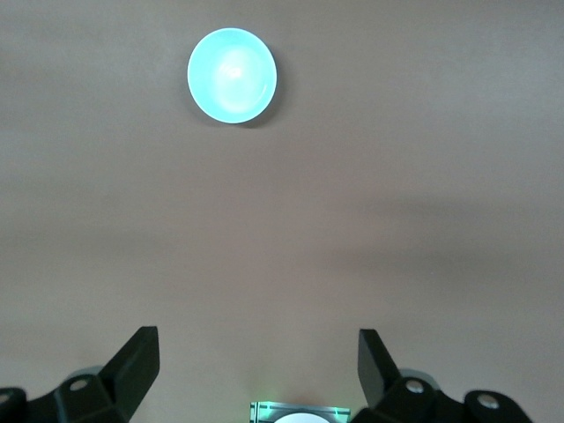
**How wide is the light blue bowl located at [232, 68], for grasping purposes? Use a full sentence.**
The light blue bowl located at [232, 68] is approximately 4.7in in width.

